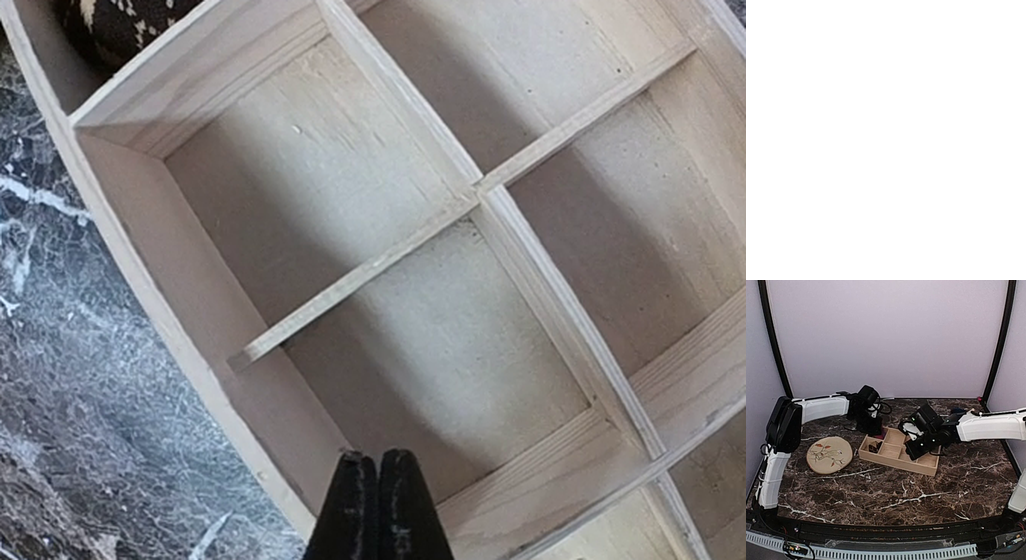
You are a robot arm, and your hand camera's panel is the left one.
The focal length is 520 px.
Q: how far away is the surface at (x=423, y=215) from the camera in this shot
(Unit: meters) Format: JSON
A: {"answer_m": 0.159}
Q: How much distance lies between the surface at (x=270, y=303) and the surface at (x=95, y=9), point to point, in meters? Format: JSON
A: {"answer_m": 0.113}
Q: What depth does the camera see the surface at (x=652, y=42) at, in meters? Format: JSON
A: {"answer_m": 0.131}
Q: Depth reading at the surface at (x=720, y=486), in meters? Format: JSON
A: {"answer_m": 0.149}
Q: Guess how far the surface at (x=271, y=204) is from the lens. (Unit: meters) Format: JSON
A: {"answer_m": 0.164}
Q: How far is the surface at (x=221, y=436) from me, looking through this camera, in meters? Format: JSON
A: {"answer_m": 0.168}
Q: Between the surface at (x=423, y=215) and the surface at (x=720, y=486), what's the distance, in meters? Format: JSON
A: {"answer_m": 0.144}
